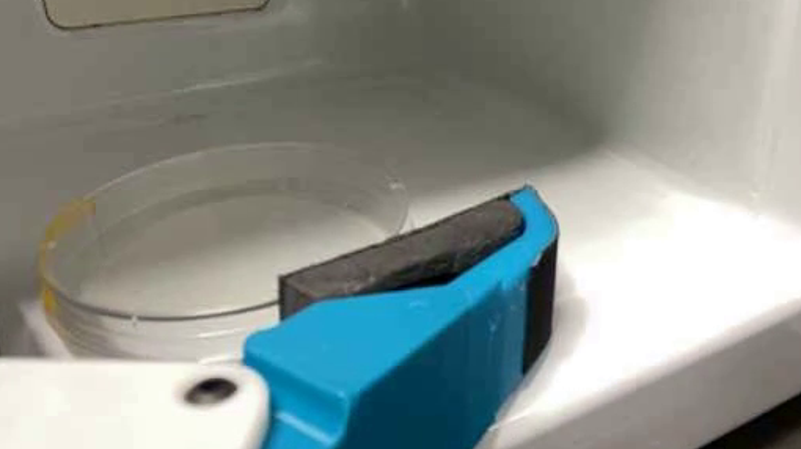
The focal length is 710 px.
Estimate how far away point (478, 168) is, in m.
0.251
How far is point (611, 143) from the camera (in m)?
0.252
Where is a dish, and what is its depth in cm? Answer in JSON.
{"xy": [181, 219], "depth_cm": 22.3}
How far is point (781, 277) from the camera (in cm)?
18.3
